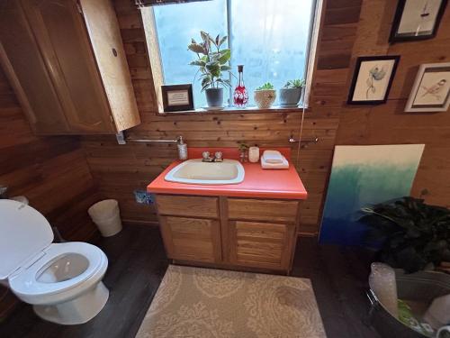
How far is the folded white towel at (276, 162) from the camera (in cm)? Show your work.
Edges: (260, 162), (288, 162)
Actual span: about 20.0 cm
Apparent span = 288 - 260 = 28 px
Focal length: about 190 px
Distance = focal length * actual span / apparent span = 190 * 20.0 / 28 = 135.7 cm
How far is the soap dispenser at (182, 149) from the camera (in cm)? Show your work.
Edges: (180, 136), (183, 160)
Actual span: about 20.3 cm
Apparent span = sqrt((183 - 180)^2 + (160 - 136)^2) = 24 px
Distance = focal length * actual span / apparent span = 190 * 20.3 / 24 = 160.7 cm
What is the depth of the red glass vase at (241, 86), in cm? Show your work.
Edges: (240, 64), (240, 107)
Actual span: about 32.5 cm
Apparent span = 107 - 64 = 43 px
Distance = focal length * actual span / apparent span = 190 * 32.5 / 43 = 143.6 cm
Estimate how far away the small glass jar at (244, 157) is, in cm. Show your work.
Edges: (243, 149), (243, 163)
Actual span: about 11.1 cm
Apparent span = 163 - 149 = 14 px
Distance = focal length * actual span / apparent span = 190 * 11.1 / 14 = 150.6 cm
